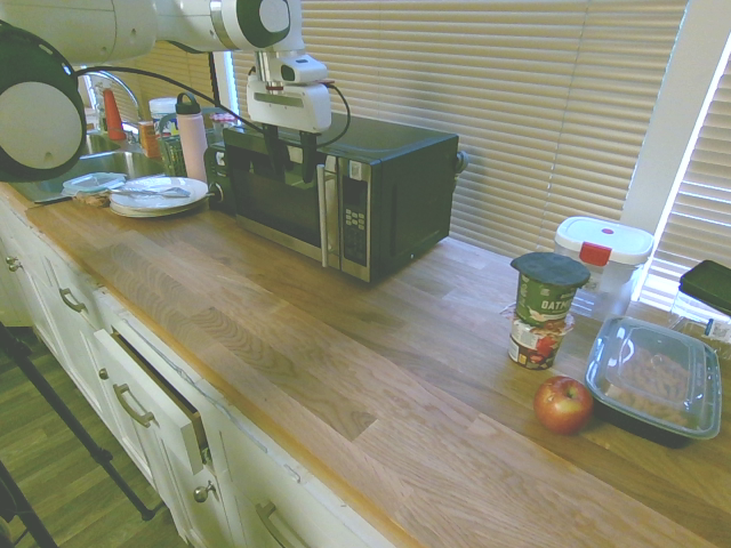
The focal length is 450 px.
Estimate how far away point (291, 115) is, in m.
0.778
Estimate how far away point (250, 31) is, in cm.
63.4
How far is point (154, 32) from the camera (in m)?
0.491
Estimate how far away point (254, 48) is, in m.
0.667
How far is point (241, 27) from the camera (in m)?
0.629
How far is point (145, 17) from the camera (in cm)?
46.9
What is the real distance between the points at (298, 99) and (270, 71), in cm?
6.2
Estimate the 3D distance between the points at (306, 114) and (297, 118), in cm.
2.6
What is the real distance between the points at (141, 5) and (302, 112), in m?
0.320
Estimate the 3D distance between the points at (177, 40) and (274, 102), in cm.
17.7
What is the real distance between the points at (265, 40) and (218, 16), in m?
0.068
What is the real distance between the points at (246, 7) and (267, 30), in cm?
4.0
